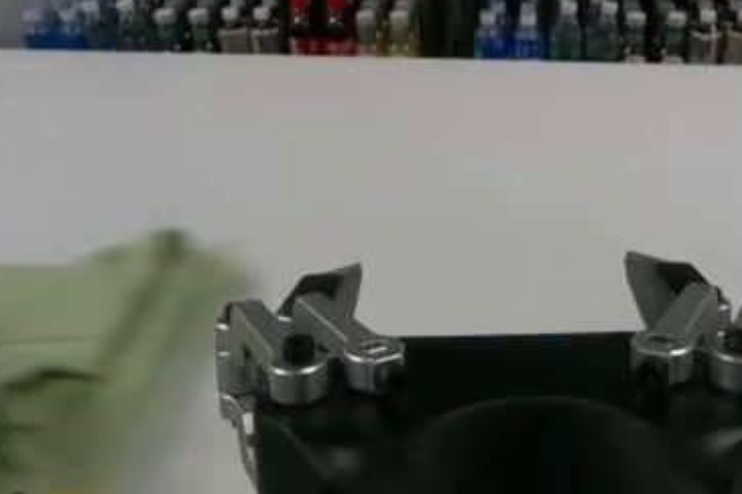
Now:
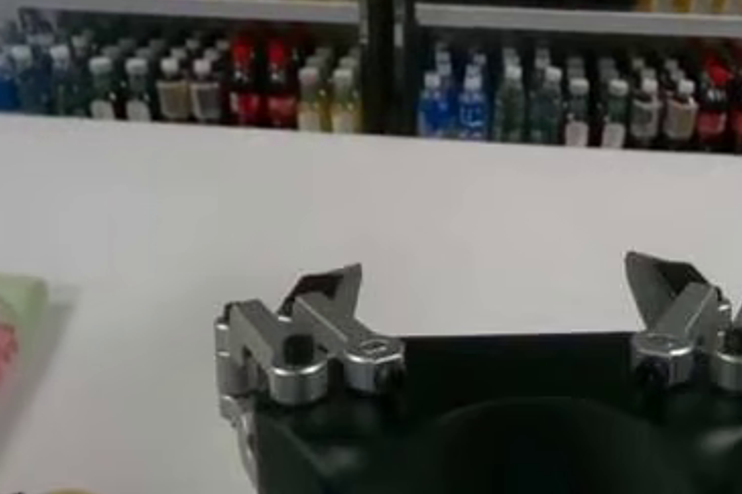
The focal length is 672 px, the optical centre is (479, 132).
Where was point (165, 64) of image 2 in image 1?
[226, 12]
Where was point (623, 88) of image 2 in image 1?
[680, 19]
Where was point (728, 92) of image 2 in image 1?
out of view
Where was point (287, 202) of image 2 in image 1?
[373, 122]
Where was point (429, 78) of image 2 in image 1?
[485, 16]
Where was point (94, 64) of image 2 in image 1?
[158, 15]
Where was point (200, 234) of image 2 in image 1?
[294, 152]
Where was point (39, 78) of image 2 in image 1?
[107, 30]
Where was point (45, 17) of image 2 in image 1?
out of view
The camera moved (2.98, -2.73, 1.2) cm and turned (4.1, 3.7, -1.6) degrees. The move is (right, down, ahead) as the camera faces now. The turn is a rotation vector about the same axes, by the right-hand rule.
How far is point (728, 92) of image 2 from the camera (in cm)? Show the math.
Match in image 1: out of view, so can't triangulate
Estimated depth ~ 139.4 cm
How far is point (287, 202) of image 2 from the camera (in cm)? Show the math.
Match in image 1: (373, 122)
Lens distortion: small
With the camera's turn undone = (373, 122) rotated by (-4.1, -3.7, 1.6) degrees = (327, 167)
Parallax in x = 327 - 287 = 40 px
Pixels from centre = 327 - 479 = -152 px
Depth = (focal length * move right - pixels from centre * move ahead) / parallax = (672 * 2.98 - (-152) * 1.2) / 40 = (2002.56 - (-182.4)) / 40 = 2184.96 / 40 = 54.6 cm
